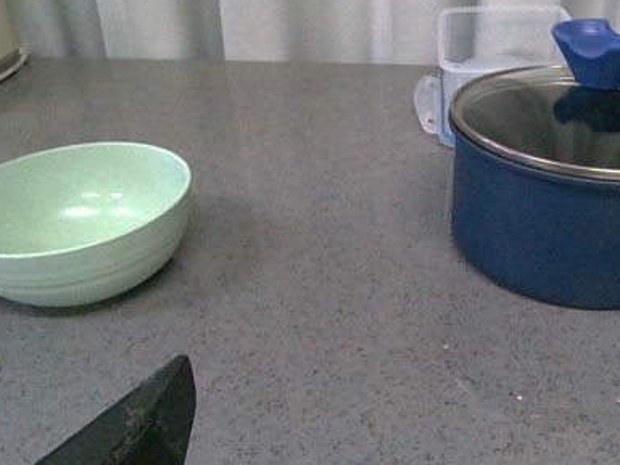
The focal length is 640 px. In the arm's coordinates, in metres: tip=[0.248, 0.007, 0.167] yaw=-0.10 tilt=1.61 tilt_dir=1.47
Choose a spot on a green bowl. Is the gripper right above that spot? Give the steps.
Green bowl: pixel (63, 222)
Spot straight below the gripper: below the image
Gap right in the image ≈ -0.225 m
Gap up in the image ≈ 0.289 m
Image right, in the arm's axes = (cos(yaw), sin(yaw)) = (cos(-0.10), sin(-0.10)) = (0.995, -0.100)
Image up, in the arm's axes = (-sin(yaw), cos(yaw)) = (0.100, 0.995)
Move = gap right × image right + gap up × image up = -0.225 × (0.995, -0.100) + 0.289 × (0.100, 0.995) = (-0.195, 0.310) m
Goal = tip + move = (0.248, 0.007) + (-0.195, 0.310) = (0.053, 0.317) m
Length of the move = √((-0.195)² + 0.310²) = 0.366 m
Lined up (within 0.02 m)? 0.366 ≥ 0.02, so no
